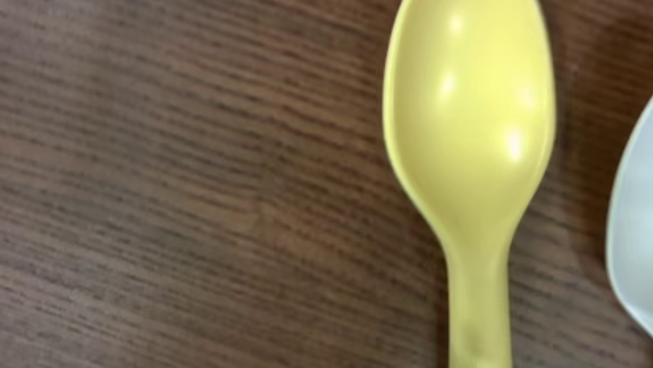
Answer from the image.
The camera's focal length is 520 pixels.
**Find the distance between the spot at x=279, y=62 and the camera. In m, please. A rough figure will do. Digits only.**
0.11

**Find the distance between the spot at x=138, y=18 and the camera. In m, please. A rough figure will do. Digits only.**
0.11

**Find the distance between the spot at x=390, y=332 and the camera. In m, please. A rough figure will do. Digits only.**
0.12

